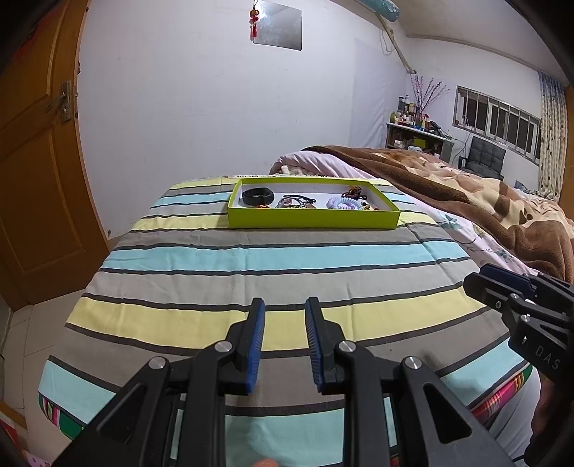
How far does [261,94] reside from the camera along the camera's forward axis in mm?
1185

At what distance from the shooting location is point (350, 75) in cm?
143.7

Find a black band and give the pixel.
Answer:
(258, 197)

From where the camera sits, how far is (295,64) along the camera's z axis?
3.819ft

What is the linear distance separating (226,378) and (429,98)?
2983 mm

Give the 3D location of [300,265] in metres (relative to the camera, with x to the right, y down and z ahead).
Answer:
(0.020, 0.023, 0.263)

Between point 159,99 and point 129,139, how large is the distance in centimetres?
27.5

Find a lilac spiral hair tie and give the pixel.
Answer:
(342, 204)

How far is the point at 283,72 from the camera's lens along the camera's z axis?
1.167m

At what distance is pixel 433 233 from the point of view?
32.8 centimetres

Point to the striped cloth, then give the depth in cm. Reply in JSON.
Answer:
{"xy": [251, 259], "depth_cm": 27.0}

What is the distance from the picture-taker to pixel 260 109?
1248 mm

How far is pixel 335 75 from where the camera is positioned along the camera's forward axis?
1.374 meters

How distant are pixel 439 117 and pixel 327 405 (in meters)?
2.881

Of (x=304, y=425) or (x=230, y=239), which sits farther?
(x=230, y=239)

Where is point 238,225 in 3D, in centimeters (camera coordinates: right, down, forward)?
(-6.7, -3.2, 32.5)

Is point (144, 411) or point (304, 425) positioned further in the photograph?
point (304, 425)

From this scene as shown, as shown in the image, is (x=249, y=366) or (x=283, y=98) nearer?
(x=249, y=366)

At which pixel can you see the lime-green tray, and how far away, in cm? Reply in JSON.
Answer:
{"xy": [311, 218], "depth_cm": 32.3}

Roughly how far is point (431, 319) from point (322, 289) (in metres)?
0.130

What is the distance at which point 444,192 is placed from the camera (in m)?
0.629

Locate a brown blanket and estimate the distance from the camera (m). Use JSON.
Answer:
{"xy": [466, 187], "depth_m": 0.670}
